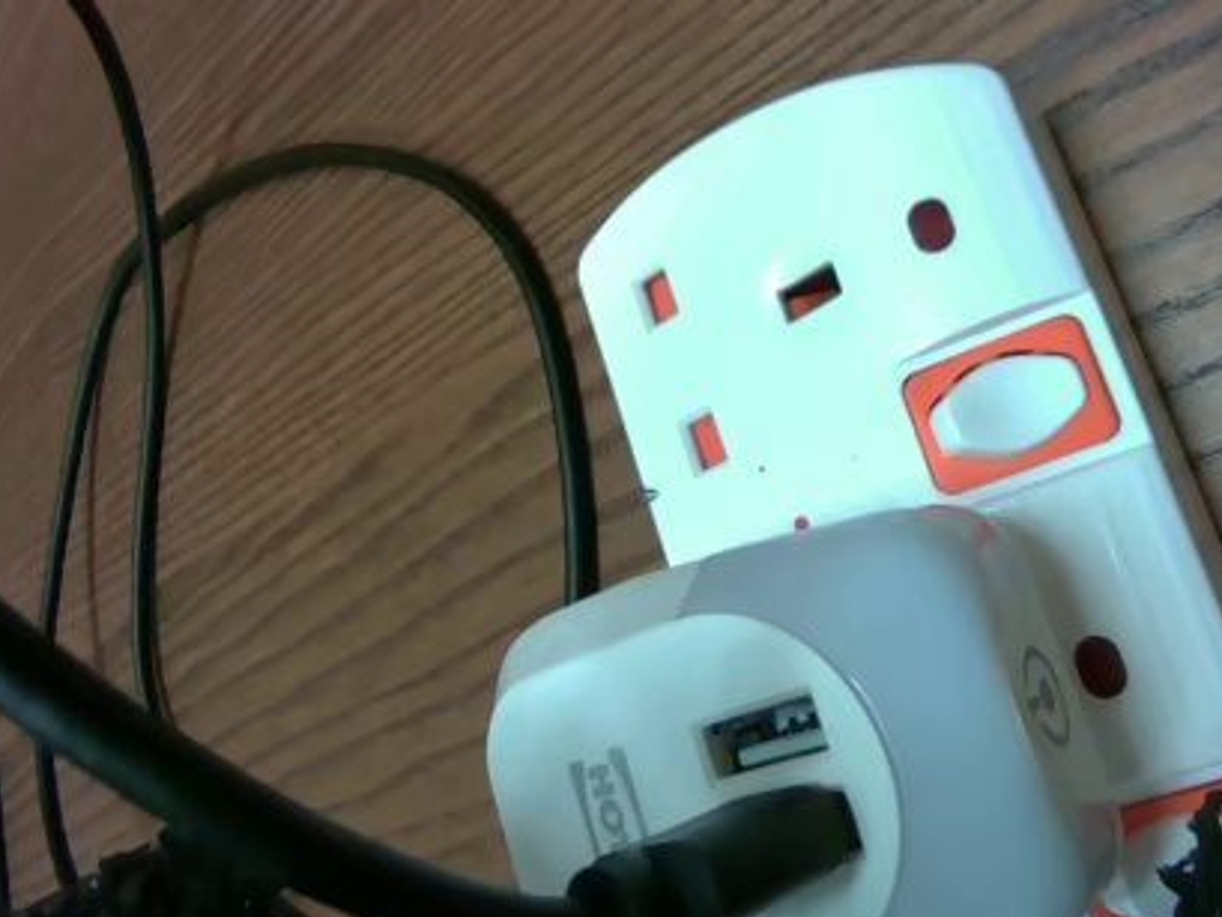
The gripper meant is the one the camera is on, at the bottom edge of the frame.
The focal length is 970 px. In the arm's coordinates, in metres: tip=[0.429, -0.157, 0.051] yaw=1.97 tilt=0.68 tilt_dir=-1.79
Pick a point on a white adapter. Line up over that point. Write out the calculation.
White adapter: pixel (832, 658)
Going straight down, the gripper lands at: (712, 889)
Gap right in the picture ~ 0.012 m
Gap up in the picture ~ 0.024 m
Picture right, in the arm's axes = (cos(yaw), sin(yaw)) = (cos(1.97), sin(1.97)) = (-0.389, 0.921)
Picture up, in the arm's axes = (-sin(yaw), cos(yaw)) = (-0.921, -0.389)
Move = gap right * picture right + gap up * picture up = 0.012 * (-0.389, 0.921) + 0.024 * (-0.921, -0.389) = (-0.027, 0.002) m
New position = tip + move = (0.429, -0.157) + (-0.027, 0.002) = (0.402, -0.155) m
Length of the move = sqrt((-0.027)**2 + 0.002**2) = 0.027 m
Lined up to begin with (within 0.02 m)? 0.027 >= 0.02, so no
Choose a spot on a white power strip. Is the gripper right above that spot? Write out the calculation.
White power strip: pixel (873, 356)
Going straight down, the gripper lands at: (712, 889)
Gap right in the picture ~ 0.001 m
Gap up in the picture ~ 0.056 m
Picture right, in the arm's axes = (cos(yaw), sin(yaw)) = (cos(1.97), sin(1.97)) = (-0.389, 0.921)
Picture up, in the arm's axes = (-sin(yaw), cos(yaw)) = (-0.921, -0.389)
Move = gap right * picture right + gap up * picture up = 0.001 * (-0.389, 0.921) + 0.056 * (-0.921, -0.389) = (-0.052, -0.021) m
New position = tip + move = (0.429, -0.157) + (-0.052, -0.021) = (0.377, -0.178) m
Length of the move = sqrt((-0.052)**2 + (-0.021)**2) = 0.056 m
Lined up (within 0.02 m)? 0.056 >= 0.02, so no
